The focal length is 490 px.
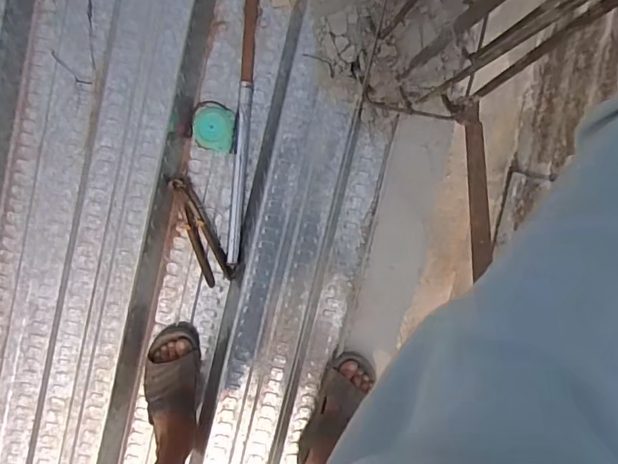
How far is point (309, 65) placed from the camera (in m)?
0.89

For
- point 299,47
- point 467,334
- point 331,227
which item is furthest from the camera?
point 331,227

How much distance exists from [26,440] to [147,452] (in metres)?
0.26

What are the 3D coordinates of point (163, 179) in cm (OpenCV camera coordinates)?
(-28.4, -10.3, 94.1)

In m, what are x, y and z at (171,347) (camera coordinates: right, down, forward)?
(-0.280, 0.232, 0.999)

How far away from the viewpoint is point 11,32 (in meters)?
0.89

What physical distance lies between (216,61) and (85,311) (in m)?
0.55

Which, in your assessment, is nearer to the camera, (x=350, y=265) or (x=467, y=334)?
(x=467, y=334)

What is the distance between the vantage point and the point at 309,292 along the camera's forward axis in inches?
38.35

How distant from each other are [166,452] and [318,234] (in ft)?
1.59

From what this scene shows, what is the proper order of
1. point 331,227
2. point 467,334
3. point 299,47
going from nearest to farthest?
point 467,334, point 299,47, point 331,227

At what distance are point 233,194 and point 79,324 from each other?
1.293 ft

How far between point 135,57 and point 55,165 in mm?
278

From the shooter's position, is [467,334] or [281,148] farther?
[281,148]

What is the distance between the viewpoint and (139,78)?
2.919ft

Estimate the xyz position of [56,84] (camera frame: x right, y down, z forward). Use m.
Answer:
(-0.499, -0.291, 0.938)

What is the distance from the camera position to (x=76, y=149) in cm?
95.5

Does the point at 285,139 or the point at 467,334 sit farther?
the point at 285,139

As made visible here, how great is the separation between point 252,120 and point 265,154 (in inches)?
2.89

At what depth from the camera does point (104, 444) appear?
1030 millimetres

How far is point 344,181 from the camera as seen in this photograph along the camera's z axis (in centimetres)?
98.2

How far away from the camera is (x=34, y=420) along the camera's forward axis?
103.8 cm

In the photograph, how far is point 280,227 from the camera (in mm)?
942
